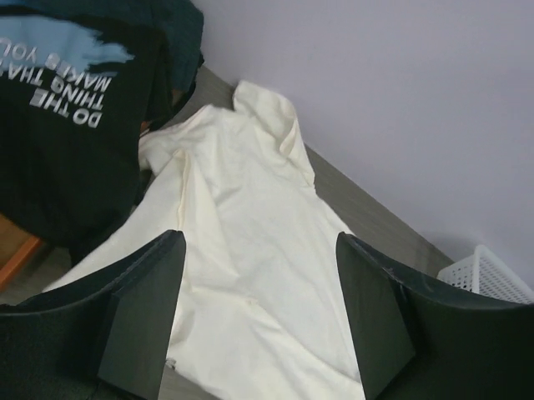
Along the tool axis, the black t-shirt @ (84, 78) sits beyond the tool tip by 0.19 meters.
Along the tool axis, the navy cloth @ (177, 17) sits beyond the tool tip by 0.33 meters.
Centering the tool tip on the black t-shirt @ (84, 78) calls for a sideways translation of 0.16 meters left.
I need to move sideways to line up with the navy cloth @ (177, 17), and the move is 0.10 meters left.
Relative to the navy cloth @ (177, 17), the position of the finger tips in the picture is lower.
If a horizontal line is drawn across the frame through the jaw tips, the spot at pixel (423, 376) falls below it.
